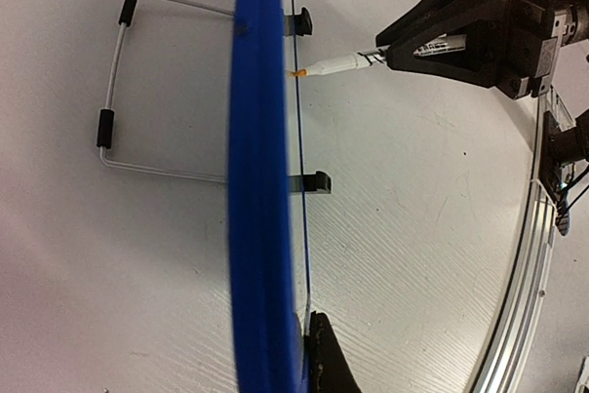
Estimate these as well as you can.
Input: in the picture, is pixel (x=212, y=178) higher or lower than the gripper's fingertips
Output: In the picture, pixel (x=212, y=178) appears higher than the gripper's fingertips.
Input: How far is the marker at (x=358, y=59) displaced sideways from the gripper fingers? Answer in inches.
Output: 1.2in right, more or less.
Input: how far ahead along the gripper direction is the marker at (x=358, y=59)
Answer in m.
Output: The marker at (x=358, y=59): 0.123m.
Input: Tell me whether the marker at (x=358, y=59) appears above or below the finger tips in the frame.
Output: The marker at (x=358, y=59) appears above the finger tips in the frame.
